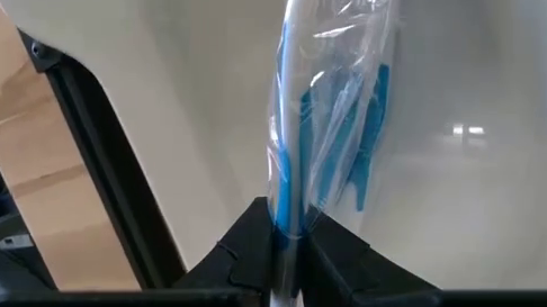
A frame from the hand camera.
What's the camera depth reading for the spot at (333, 249)? [millimeters] -> 76 millimeters or so.
Depth to the spot at (415, 246), please. [millimeters] -> 166 millimeters or so.
Distance from camera: which is greater, the spot at (136, 57) or the spot at (212, 89)? -> The farther one is the spot at (212, 89).
